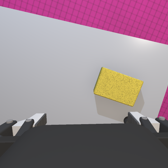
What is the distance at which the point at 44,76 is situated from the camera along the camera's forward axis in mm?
297

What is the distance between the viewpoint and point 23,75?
0.985 ft

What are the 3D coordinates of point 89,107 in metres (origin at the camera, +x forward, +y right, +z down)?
(0.303, 0.014, 0.062)

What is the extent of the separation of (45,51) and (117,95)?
7.82 inches

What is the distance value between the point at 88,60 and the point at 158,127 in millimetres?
217

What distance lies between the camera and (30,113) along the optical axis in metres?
0.317

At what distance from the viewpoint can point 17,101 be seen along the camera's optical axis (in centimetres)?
31.4

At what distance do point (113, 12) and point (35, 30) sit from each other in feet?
0.599

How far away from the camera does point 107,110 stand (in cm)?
30.1

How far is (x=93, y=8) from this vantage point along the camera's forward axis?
26.3cm

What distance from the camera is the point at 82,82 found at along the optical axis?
293 mm

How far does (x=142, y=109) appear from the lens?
0.294 metres

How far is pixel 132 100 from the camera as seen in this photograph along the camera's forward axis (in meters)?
0.260

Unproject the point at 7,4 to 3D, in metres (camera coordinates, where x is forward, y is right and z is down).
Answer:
(0.275, -0.169, -0.177)

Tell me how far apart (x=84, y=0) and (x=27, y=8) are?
13.0 centimetres

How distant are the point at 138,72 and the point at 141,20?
0.386 feet

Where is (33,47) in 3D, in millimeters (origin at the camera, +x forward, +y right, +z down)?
(287, -118, -86)
